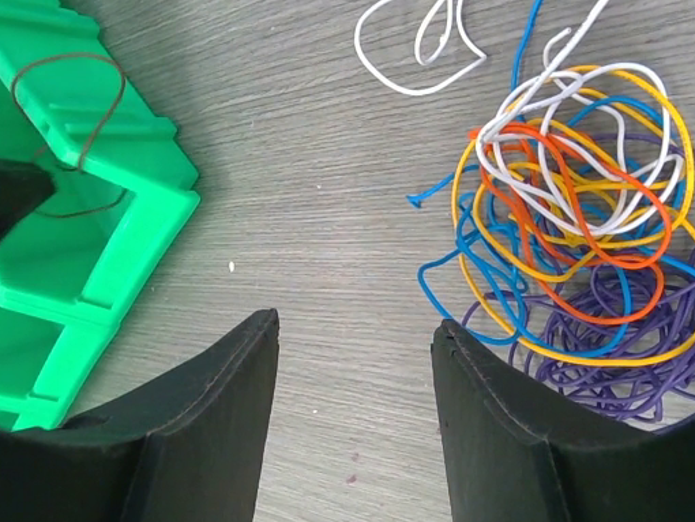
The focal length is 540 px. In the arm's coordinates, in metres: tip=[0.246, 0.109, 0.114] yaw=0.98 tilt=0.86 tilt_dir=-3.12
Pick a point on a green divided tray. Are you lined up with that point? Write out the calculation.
Green divided tray: at (17, 335)
Going straight down, the gripper lands at: (470, 271)
Error right in the image ≈ -0.343 m
Error up in the image ≈ -0.090 m
Image right, in the arm's axes = (cos(yaw), sin(yaw)) = (cos(0.98), sin(0.98)) = (0.557, 0.830)
Image up, in the arm's axes = (-sin(yaw), cos(yaw)) = (-0.830, 0.557)
Move = error right * image right + error up * image up = -0.343 * (0.557, 0.830) + (-0.090) * (-0.830, 0.557) = (-0.116, -0.335) m
Target = tip + move = (0.246, 0.109) + (-0.116, -0.335) = (0.130, -0.226) m
Distance to move = sqrt((-0.116)^2 + (-0.335)^2) = 0.355 m
Lined up (within 0.02 m)? 0.355 >= 0.02, so no
